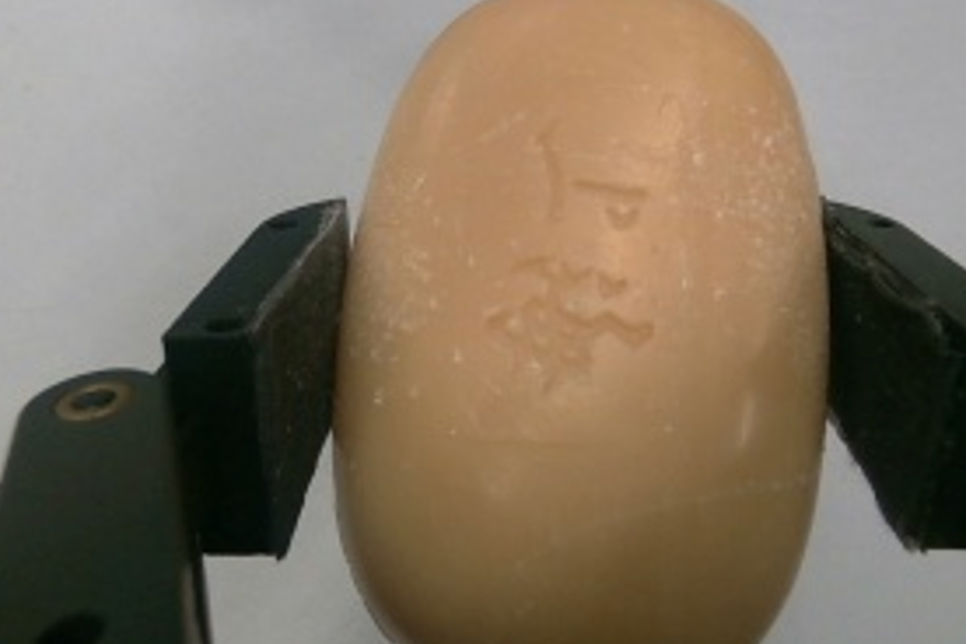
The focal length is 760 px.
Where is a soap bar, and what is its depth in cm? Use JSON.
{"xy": [582, 327], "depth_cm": 7.8}
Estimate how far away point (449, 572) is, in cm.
7.7
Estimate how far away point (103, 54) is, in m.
0.225
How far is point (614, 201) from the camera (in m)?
0.082
